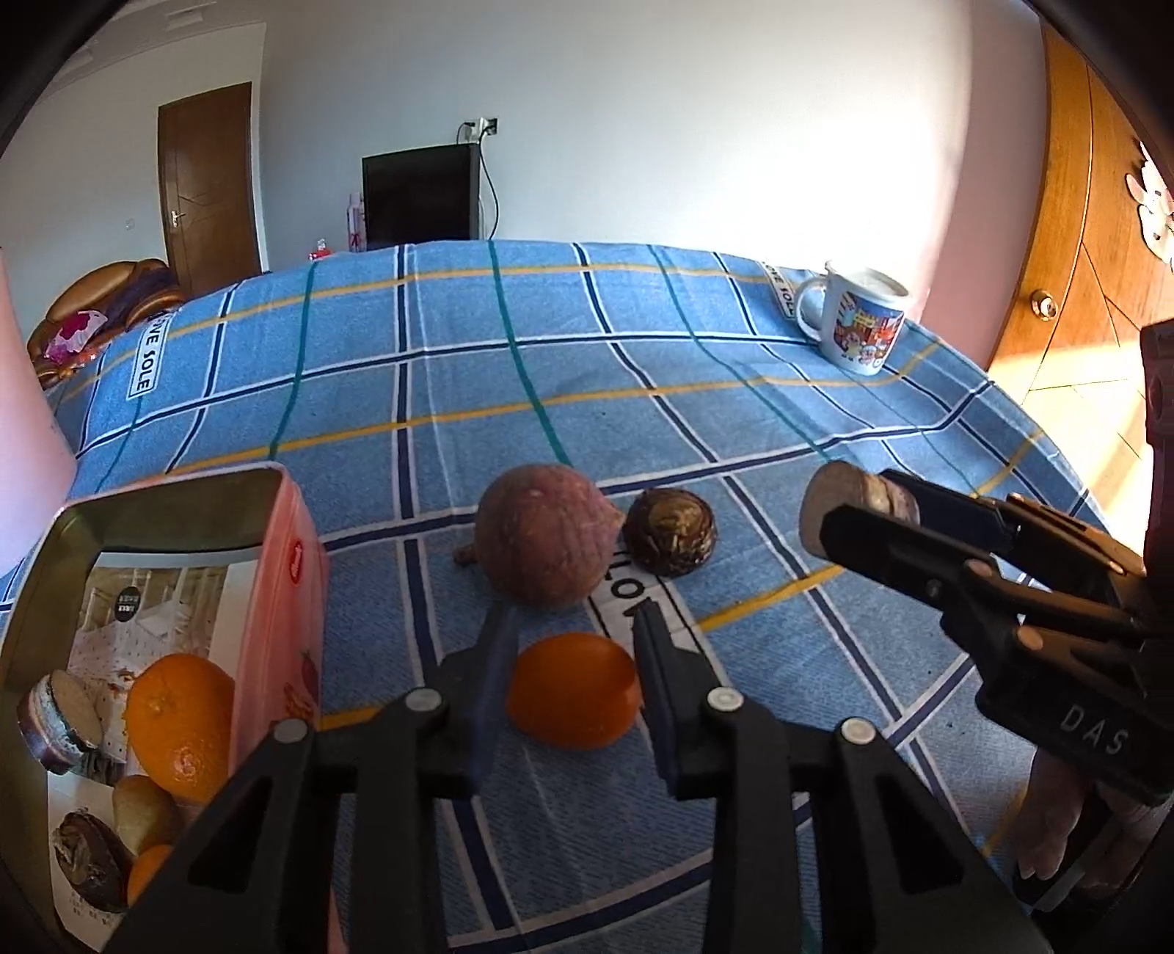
Q1. Width of the dark brown scaly fruit at x=672, y=533 please.
A1. Probably around 3.7 centimetres.

Q2. So which is further, the printed mug or the dark brown scaly fruit at x=672, y=533?
A2. The more distant is the printed mug.

Q3. Who's closer to the camera, the reddish-brown round fruit at x=544, y=536 or the orange?
A3. Looks like the orange.

Q4. How far from the camera would you say the pink tin box is?
A4. 11.0 centimetres, roughly.

